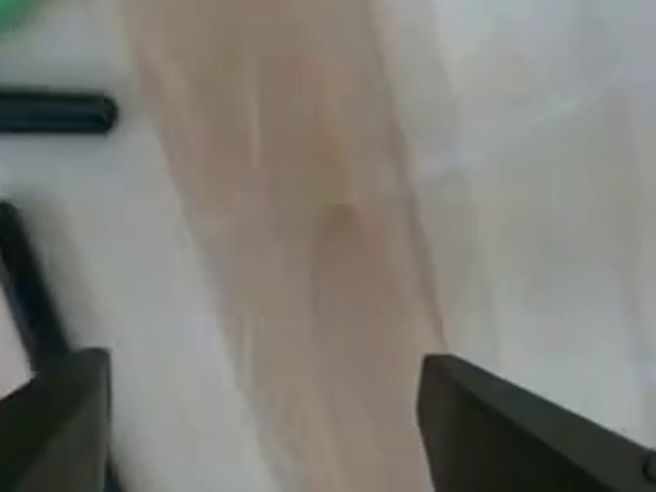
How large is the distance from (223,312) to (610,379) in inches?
2.77

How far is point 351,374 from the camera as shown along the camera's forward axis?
5.64 inches

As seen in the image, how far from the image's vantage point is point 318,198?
130 mm

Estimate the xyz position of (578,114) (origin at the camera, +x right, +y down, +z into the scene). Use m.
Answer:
(0.038, -0.021, 0.127)

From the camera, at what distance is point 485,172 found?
13.0 cm

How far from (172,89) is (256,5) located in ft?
0.062

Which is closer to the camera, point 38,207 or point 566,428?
point 566,428

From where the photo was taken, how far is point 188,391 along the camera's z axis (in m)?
0.143

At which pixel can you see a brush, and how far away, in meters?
(26, 291), 0.128 meters

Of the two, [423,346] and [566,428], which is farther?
[423,346]

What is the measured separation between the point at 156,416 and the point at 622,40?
103 mm

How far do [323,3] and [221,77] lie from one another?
20mm

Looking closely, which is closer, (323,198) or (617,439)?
(617,439)

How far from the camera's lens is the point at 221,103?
12.3 centimetres

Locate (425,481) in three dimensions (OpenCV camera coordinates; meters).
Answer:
(0.018, 0.046, 0.153)

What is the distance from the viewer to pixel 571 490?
7.4 centimetres

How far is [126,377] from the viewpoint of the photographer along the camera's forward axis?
0.142 m

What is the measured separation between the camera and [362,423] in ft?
0.483
